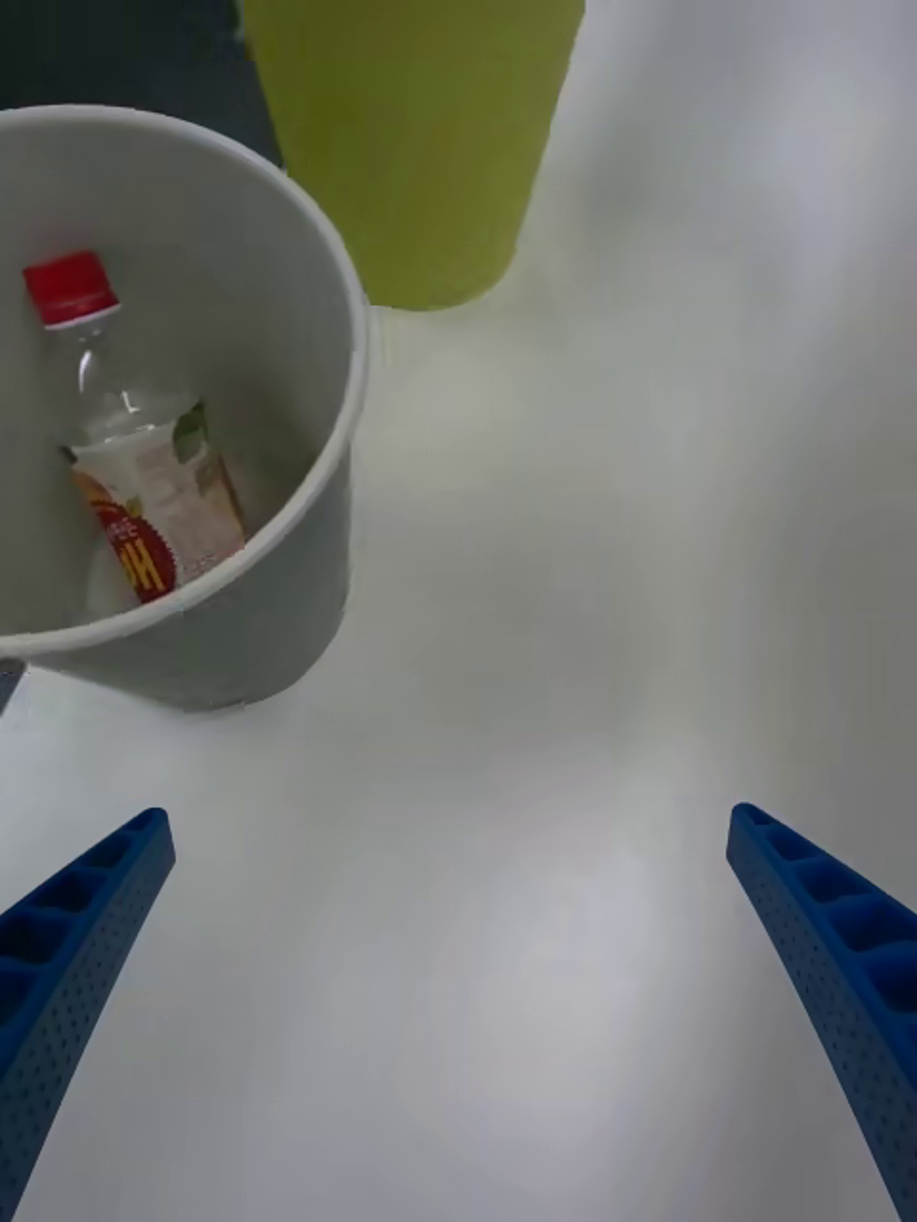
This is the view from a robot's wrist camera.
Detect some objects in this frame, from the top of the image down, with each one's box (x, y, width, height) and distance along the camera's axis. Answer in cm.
1. gray bucket: [0, 107, 367, 601], 33.2 cm
2. plastic bottle: [23, 252, 222, 349], 32.2 cm

